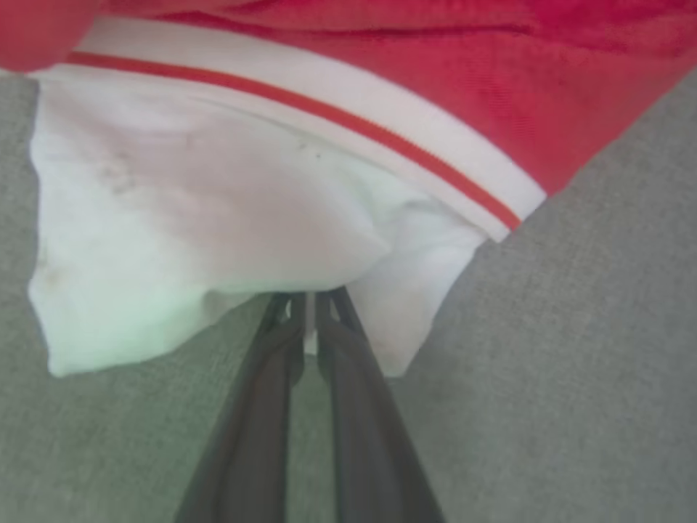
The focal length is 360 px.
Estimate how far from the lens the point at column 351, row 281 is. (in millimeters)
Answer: Approx. 93 millimetres.
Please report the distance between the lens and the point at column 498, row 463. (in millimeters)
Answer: Approx. 112 millimetres.
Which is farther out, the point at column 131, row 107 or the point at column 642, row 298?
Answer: The point at column 642, row 298.
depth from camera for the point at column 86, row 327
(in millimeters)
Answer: Approx. 80 millimetres.
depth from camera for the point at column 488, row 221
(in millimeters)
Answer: Approx. 93 millimetres.
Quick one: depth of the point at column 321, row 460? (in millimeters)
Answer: Approx. 103 millimetres.
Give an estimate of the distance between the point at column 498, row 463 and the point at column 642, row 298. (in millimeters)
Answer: Approx. 72 millimetres.
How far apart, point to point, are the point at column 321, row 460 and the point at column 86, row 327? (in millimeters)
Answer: Approx. 73 millimetres.
